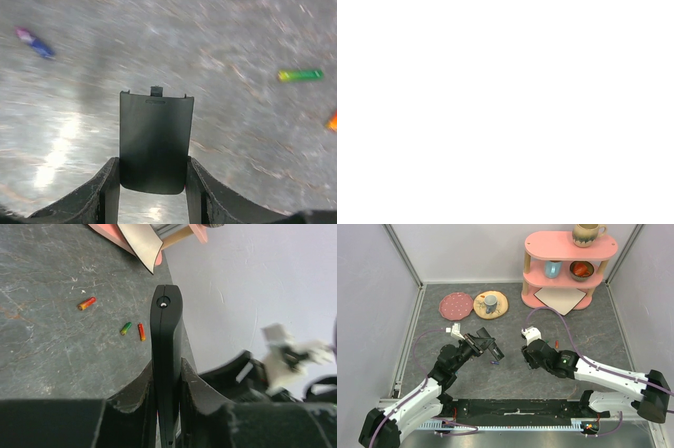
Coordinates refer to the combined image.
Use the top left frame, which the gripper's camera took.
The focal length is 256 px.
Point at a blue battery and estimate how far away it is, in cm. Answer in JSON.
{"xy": [34, 43], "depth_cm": 25.9}
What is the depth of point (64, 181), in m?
0.27
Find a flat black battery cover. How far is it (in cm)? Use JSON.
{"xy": [156, 142], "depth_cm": 14.0}
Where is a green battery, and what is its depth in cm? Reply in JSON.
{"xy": [300, 74], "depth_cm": 25.6}
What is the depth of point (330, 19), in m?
0.26
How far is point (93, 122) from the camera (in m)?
0.27
